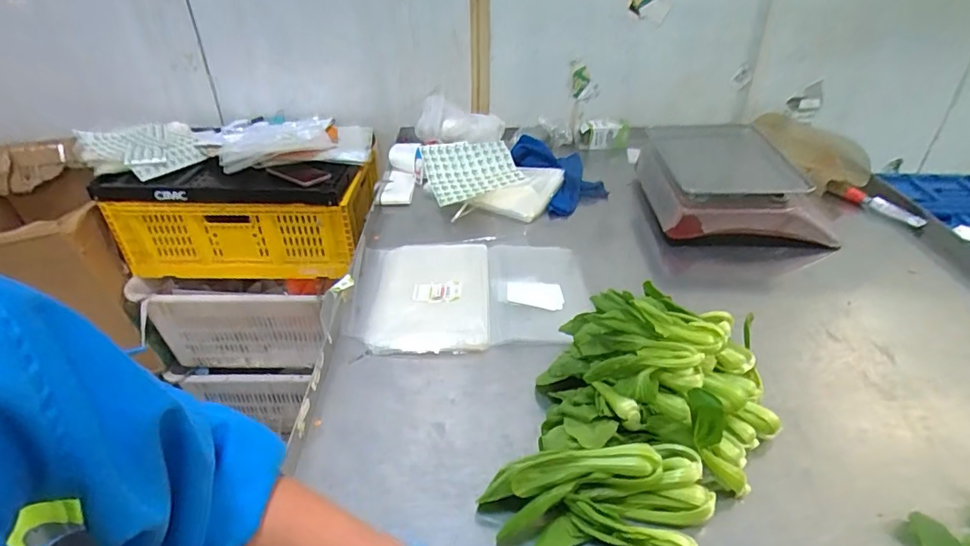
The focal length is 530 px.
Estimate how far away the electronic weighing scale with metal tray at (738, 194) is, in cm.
112.2
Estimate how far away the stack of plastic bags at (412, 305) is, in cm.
88.7
